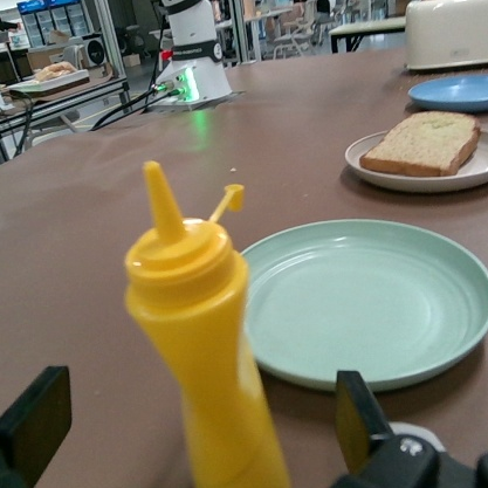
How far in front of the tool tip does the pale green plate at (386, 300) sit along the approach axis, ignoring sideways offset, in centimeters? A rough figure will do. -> 17 centimeters
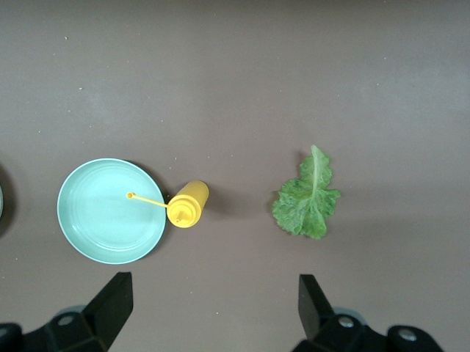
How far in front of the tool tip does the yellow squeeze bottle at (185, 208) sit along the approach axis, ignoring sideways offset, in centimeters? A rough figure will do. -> 22 centimeters
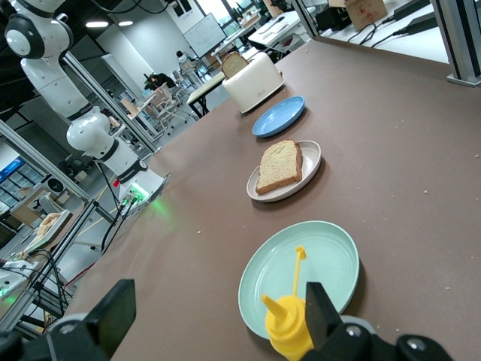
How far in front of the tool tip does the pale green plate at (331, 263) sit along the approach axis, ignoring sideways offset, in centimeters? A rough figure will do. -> 25 centimeters
